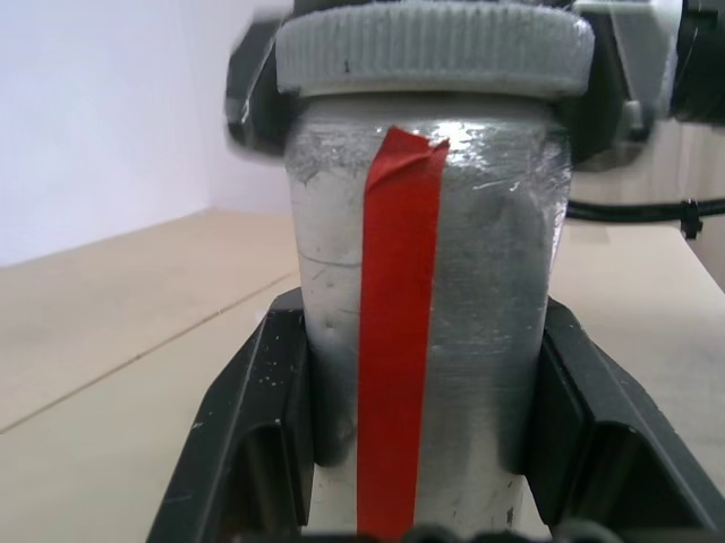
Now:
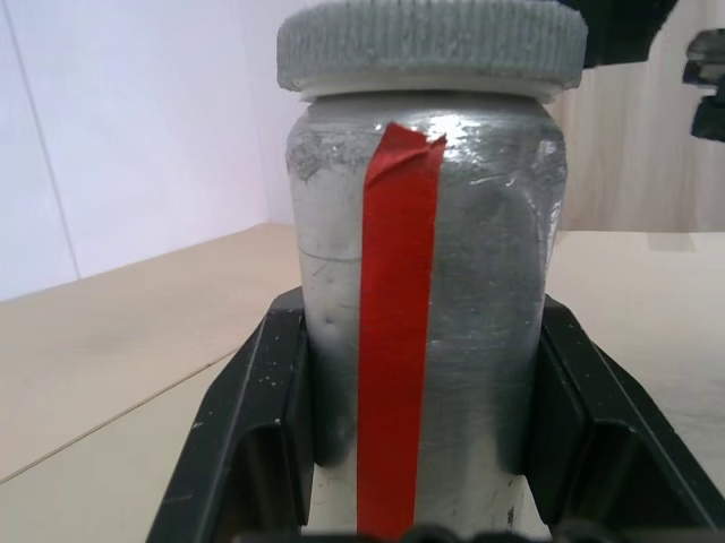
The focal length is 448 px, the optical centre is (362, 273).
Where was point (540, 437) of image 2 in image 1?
on the gripper
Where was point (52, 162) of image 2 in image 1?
out of view
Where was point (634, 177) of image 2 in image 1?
hidden
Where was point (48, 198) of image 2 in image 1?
out of view
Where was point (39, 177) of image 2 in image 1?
out of view
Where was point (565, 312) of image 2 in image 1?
on the gripper
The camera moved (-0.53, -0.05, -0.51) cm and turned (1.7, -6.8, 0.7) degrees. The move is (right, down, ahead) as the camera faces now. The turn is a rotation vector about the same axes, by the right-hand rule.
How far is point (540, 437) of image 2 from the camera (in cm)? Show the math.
Same point in image 1: it moves with the camera, so can't triangulate
Depth ≈ 7.0 cm
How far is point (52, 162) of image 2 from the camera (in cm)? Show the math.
Same point in image 1: out of view, so can't triangulate
Depth ≈ 61.3 cm
